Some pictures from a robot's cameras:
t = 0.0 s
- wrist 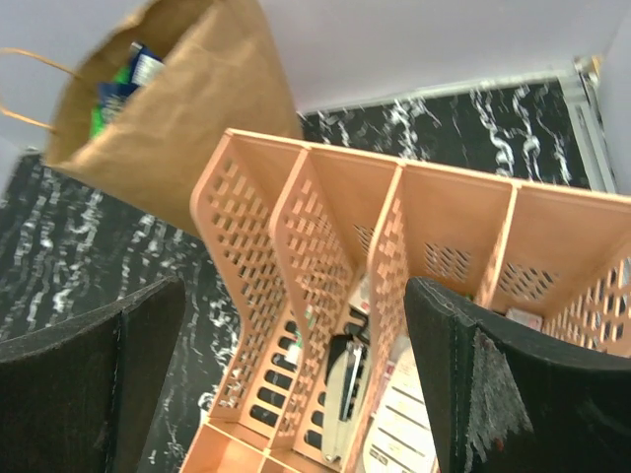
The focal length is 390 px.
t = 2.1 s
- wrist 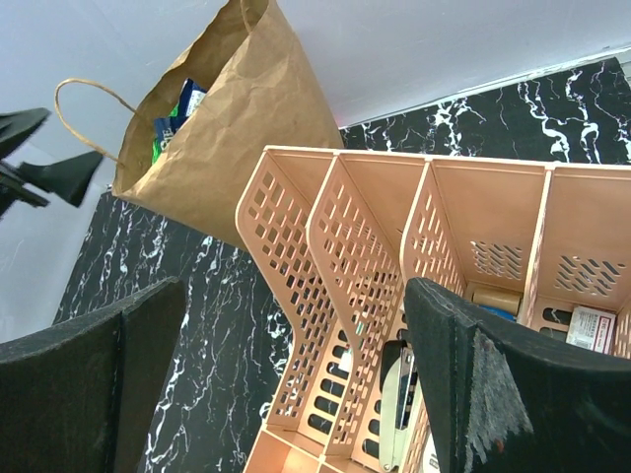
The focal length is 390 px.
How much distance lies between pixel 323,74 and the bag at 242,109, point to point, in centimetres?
about 29.7 centimetres
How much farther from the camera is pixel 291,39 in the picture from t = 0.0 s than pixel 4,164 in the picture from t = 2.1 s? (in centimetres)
19.6 centimetres
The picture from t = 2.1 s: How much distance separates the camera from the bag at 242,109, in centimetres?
about 42.4 centimetres
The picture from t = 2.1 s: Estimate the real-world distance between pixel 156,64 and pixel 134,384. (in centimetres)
about 71.4 centimetres
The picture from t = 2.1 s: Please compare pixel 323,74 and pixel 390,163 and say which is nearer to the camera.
pixel 390,163
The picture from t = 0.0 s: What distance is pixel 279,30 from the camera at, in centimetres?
about 60.0 centimetres
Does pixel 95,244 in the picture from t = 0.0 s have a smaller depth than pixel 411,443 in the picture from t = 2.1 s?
no
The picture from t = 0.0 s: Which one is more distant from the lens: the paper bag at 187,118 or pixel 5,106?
pixel 5,106
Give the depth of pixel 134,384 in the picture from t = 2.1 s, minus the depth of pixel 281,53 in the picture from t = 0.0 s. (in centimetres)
-53.7 centimetres
